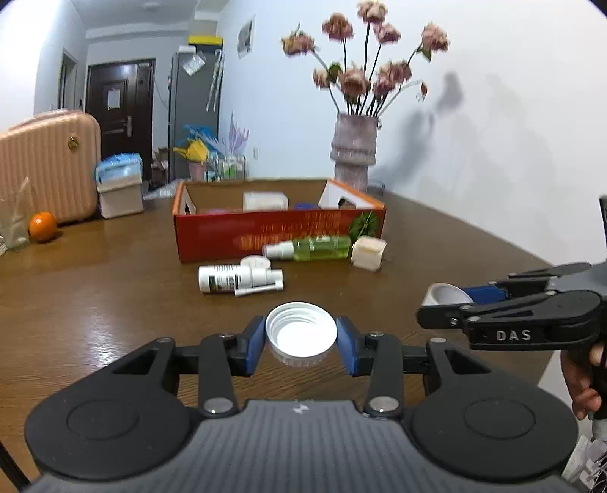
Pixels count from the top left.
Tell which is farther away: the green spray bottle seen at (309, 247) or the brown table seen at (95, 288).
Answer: green spray bottle
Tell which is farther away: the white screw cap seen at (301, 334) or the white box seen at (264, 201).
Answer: white box
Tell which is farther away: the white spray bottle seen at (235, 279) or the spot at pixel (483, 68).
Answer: spot at pixel (483, 68)
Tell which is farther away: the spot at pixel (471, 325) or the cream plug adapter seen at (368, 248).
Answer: cream plug adapter seen at (368, 248)
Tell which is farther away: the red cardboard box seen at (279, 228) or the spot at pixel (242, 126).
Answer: spot at pixel (242, 126)
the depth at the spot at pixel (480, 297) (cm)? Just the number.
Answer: 21.4
